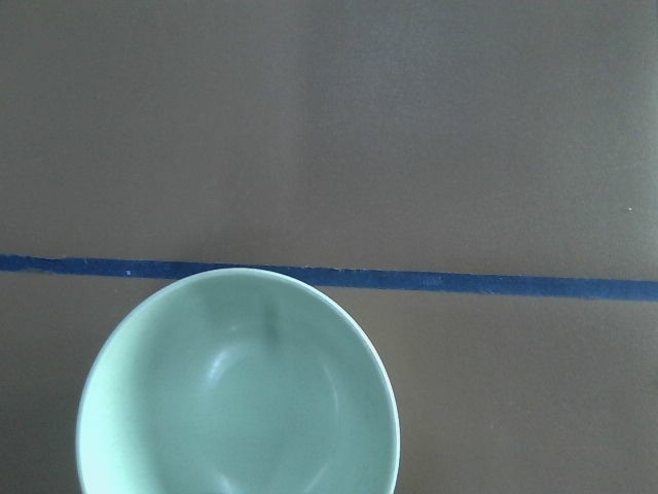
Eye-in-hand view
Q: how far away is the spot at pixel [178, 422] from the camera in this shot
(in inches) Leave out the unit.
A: 9.5
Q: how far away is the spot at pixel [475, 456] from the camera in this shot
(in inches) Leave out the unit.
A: 9.3
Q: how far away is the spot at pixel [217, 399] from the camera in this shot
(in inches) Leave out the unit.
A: 9.6
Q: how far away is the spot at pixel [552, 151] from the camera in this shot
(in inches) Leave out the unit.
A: 9.9
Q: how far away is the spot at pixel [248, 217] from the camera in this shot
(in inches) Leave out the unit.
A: 10.4
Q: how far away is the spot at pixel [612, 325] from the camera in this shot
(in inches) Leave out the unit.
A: 9.3
